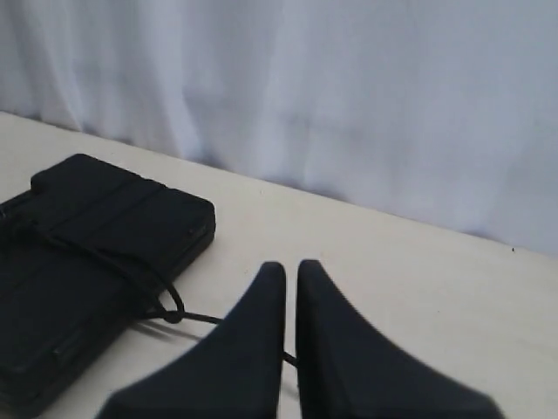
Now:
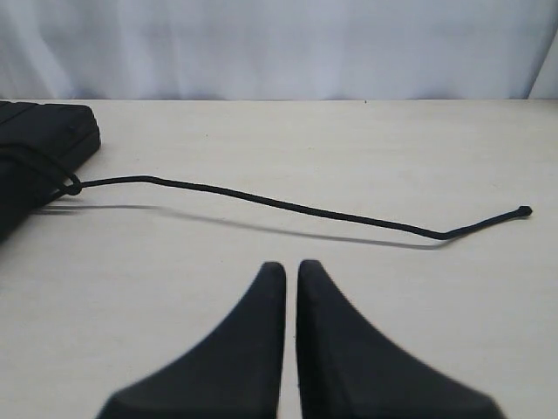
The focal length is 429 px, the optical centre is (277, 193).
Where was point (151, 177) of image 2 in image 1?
hidden
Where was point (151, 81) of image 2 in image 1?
[277, 165]
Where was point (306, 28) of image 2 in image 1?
[466, 157]
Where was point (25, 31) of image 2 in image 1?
[170, 92]
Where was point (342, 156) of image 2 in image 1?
[479, 338]
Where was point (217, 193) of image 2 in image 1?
hidden
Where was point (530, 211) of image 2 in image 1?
out of view
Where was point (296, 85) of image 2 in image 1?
[435, 208]
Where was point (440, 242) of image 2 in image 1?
out of view
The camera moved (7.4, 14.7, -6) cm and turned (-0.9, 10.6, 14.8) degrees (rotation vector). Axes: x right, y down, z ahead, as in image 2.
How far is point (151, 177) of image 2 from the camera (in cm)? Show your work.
Match in image 1: hidden, so can't triangulate
Depth: about 50.3 cm
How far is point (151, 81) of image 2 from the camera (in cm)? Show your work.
Match in image 1: (277, 165)
Lens distortion: small
With the camera's turn undone = (277, 165) rotated by (0.9, -10.6, -14.8) degrees = (189, 169)
Shift in y = 169 - 81 = 88 px
Pixels from centre = 169 - 193 = -24 px
Depth = (focal length * move down - pixels from centre * move ahead) / shift = (429 * 14.7 - (-24) * (-6)) / 88 = (6306.3 - 144) / 88 = 6162.3 / 88 = 70.0 cm
